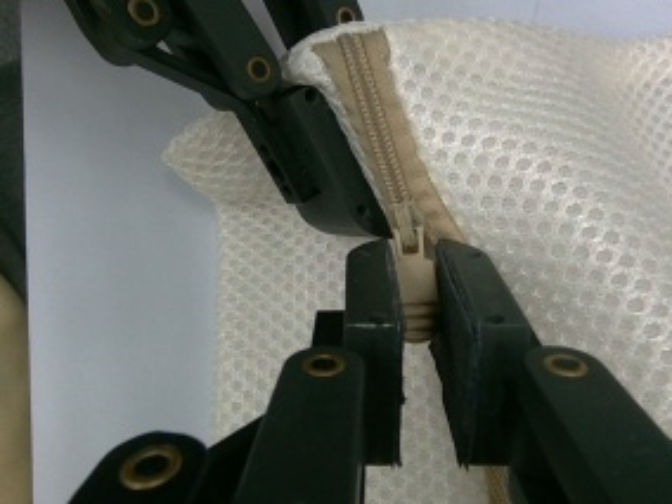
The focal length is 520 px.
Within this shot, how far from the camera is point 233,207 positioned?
15.8 centimetres

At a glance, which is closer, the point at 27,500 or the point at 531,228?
the point at 531,228

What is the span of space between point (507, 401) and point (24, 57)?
0.609ft

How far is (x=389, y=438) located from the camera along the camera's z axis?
0.076 meters

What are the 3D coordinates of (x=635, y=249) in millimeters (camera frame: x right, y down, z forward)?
(69, -1, 115)

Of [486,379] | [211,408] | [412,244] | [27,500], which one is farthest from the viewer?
[27,500]

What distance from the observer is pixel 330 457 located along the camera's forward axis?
2.09 inches

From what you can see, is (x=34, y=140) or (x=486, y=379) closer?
(x=486, y=379)

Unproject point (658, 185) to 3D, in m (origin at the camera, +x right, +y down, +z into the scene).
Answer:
(0.095, -0.020, 0.145)

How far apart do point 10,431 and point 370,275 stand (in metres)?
0.181

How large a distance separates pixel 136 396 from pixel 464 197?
0.334 feet

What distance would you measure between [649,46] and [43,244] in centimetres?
19.7

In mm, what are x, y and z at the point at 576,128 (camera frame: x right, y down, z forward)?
(61, -31, 126)

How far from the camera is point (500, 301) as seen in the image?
7.5cm

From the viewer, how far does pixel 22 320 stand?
22.1 cm

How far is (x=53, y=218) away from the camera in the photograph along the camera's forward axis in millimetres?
157

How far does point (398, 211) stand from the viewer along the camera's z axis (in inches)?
3.89

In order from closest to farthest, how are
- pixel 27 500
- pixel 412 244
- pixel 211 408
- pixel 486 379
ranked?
1. pixel 486 379
2. pixel 412 244
3. pixel 211 408
4. pixel 27 500

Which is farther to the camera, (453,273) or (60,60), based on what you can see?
(60,60)

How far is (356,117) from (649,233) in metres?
0.074

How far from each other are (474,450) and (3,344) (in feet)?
0.667

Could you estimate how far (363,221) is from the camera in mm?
113

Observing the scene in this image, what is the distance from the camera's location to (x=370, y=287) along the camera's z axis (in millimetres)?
82
